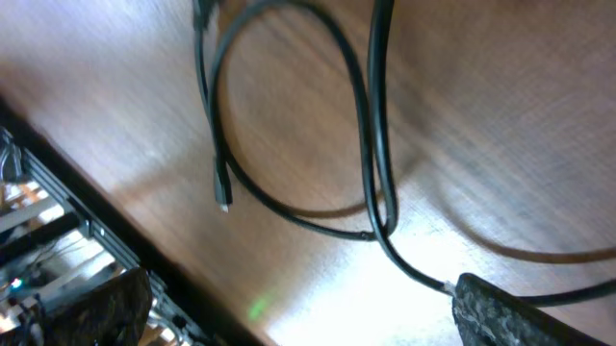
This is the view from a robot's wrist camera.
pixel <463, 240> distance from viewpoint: 186 mm
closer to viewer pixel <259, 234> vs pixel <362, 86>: Pixel <362, 86>
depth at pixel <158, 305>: 364 mm
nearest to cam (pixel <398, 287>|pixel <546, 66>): Pixel <546, 66>
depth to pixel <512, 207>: 164 mm
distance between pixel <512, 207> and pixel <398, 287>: 99 mm
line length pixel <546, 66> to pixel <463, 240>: 102 mm
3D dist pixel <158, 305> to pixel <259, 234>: 190 mm
